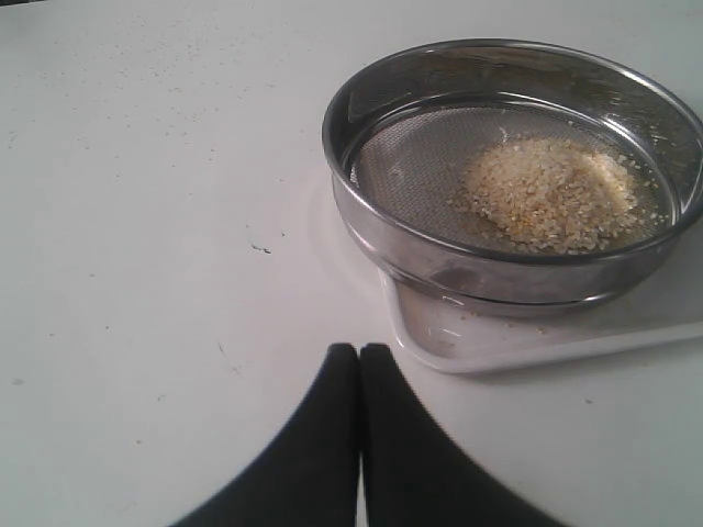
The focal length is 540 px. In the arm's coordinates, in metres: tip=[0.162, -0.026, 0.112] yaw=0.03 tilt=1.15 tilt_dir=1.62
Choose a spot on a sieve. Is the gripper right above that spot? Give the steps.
Sieve: at (406, 126)
Spot straight below the gripper: below the image
Offset right in the image ≈ 0.034 m
Offset up in the image ≈ 0.266 m
Image right, in the arm's axes = (cos(yaw), sin(yaw)) = (cos(0.03), sin(0.03)) = (1.000, 0.030)
Image up, in the arm's axes = (-sin(yaw), cos(yaw)) = (-0.030, 1.000)
Move = offset right · image right + offset up · image up = 0.034 · (1.000, 0.030) + 0.266 · (-0.030, 1.000) = (0.026, 0.267) m
Goal = tip + move = (0.162, -0.026) + (0.026, 0.267) = (0.188, 0.241) m
Length of the move = √(0.026² + 0.267²) = 0.268 m
Lined up (within 0.02 m)? 0.268 ≥ 0.02, so no
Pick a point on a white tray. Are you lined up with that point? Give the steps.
White tray: at (455, 340)
Spot straight below the gripper: below the image
Offset right in the image ≈ 0.047 m
Offset up in the image ≈ 0.094 m
Image right, in the arm's axes = (cos(yaw), sin(yaw)) = (cos(0.03), sin(0.03)) = (1.000, 0.030)
Image up, in the arm's axes = (-sin(yaw), cos(yaw)) = (-0.030, 1.000)
Move = offset right · image right + offset up · image up = 0.047 · (1.000, 0.030) + 0.094 · (-0.030, 1.000) = (0.044, 0.095) m
Goal = tip + move = (0.162, -0.026) + (0.044, 0.095) = (0.206, 0.069) m
Length of the move = √(0.044² + 0.095²) = 0.105 m
Lined up (within 0.02 m)? 0.105 ≥ 0.02, so no
